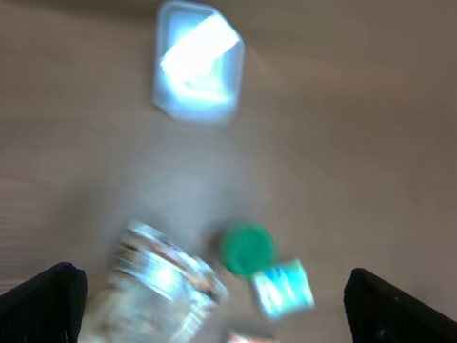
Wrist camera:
which direction should the robot hand go, and how much, to face the small teal packet @ (284, 292) straight on
A. left 101 millimeters, up 269 millimeters
B. right 101 millimeters, up 269 millimeters
C. right 101 millimeters, down 269 millimeters
D. left 101 millimeters, down 269 millimeters
=> C. right 101 millimeters, down 269 millimeters
How far ahead of the fingertips is the small teal packet @ (284, 292), measured along the gripper's pointing direction?
A. 115 millimeters
B. 1108 millimeters
C. 245 millimeters
D. 521 millimeters
=> C. 245 millimeters
